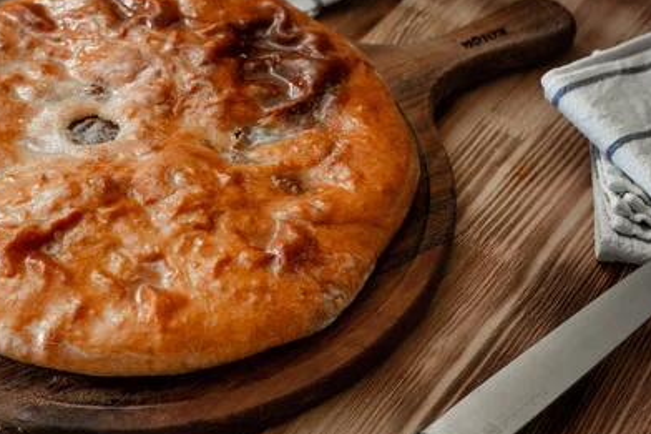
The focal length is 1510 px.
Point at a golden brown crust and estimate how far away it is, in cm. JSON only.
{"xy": [145, 203], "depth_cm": 74.8}
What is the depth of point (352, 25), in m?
0.992
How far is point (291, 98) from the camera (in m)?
0.824
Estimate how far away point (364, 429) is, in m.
0.729
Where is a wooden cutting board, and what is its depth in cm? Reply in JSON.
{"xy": [176, 396], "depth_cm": 71.7}
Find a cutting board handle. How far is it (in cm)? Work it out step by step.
Pixel: (475, 52)
Endpoints: (386, 82), (573, 19)
Span in the image = sqrt((573 - 386)^2 + (82 - 19)^2) = 197 px
Physical span ≈ 12.2 cm
Distance from the camera = focal length * physical span / span in the image = 1510 * 12.2 / 197 = 93.5 cm
